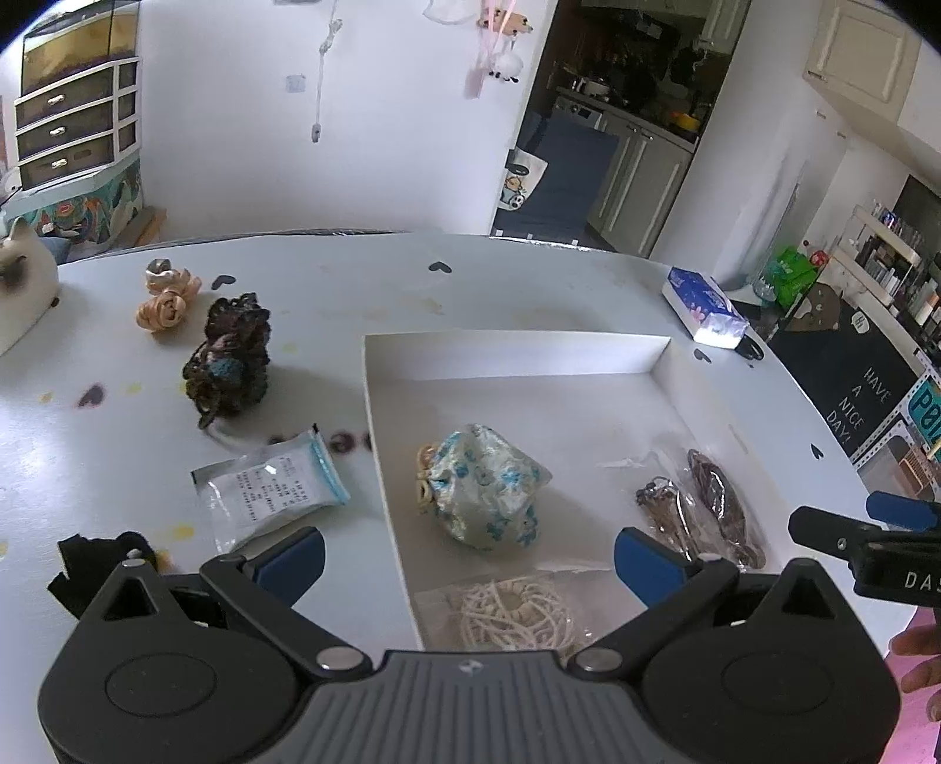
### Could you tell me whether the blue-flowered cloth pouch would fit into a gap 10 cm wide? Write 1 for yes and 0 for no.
1

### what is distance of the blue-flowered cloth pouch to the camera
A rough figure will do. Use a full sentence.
The photo places the blue-flowered cloth pouch at a depth of 25 cm.

